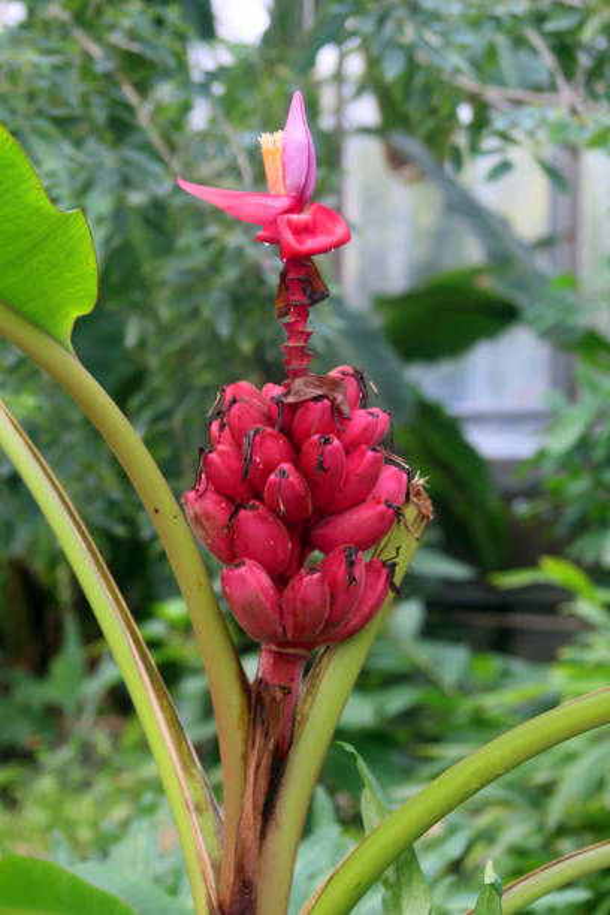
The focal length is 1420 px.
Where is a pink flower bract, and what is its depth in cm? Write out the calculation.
Location: (287, 204)
Endpoints: (292, 99), (307, 256)
Size in pixels = √((307 − 292)² + (256 − 99)²) = 158 px
Real size ≈ 11.5 cm
Depth = focal length × real size / size in pixels = 1420 × 11.5 / 158 = 103.4 cm
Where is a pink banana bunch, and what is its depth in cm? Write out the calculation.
Location: (298, 507)
Endpoints: (295, 381), (304, 651)
Size in pixels = √((304 − 295)² + (651 − 381)²) = 270 px
Real size ≈ 20.1 cm
Depth = focal length × real size / size in pixels = 1420 × 20.1 / 270 = 105.7 cm
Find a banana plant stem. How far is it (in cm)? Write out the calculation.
Location: (326, 719)
Endpoints: (257, 911), (416, 483)
Size in pixels = √((416 − 257)² + (911 − 483)²) = 457 px
Real size ≈ 34.7 cm
Depth = focal length × real size / size in pixels = 1420 × 34.7 / 457 = 107.8 cm
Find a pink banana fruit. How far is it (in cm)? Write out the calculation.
Location: (355, 527)
Endpoints: (310, 541), (396, 510)
Size in pixels = √((396 − 310)² + (541 − 510)²) = 91 px
Real size ≈ 6.9 cm
Depth = focal length × real size / size in pixels = 1420 × 6.9 / 91 = 107.7 cm
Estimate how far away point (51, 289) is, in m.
1.118
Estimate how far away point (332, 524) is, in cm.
107.3
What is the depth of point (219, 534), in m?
1.077
